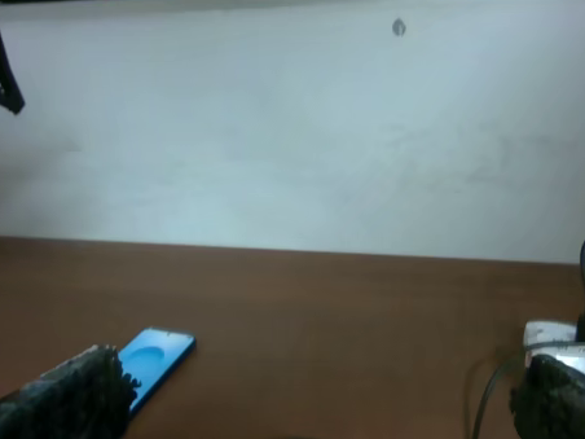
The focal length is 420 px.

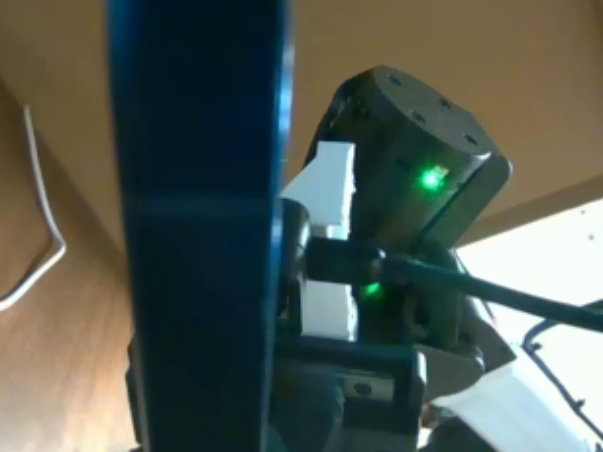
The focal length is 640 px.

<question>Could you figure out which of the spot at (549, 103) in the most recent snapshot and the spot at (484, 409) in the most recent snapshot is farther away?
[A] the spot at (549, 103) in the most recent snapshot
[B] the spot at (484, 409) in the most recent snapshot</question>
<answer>[A] the spot at (549, 103) in the most recent snapshot</answer>
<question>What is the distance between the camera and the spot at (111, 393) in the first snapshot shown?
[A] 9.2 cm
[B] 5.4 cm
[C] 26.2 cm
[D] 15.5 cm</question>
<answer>[A] 9.2 cm</answer>
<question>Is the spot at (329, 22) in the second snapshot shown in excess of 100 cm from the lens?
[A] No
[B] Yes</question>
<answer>[A] No</answer>
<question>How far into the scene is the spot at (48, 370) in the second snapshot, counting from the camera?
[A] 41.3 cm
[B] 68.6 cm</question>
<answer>[B] 68.6 cm</answer>
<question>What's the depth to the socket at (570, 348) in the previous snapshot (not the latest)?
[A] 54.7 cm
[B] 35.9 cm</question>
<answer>[B] 35.9 cm</answer>
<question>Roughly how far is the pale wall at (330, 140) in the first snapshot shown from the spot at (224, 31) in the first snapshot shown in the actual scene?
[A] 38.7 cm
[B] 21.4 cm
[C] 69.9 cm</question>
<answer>[B] 21.4 cm</answer>
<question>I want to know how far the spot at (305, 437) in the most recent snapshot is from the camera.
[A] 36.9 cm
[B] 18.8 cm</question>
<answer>[B] 18.8 cm</answer>
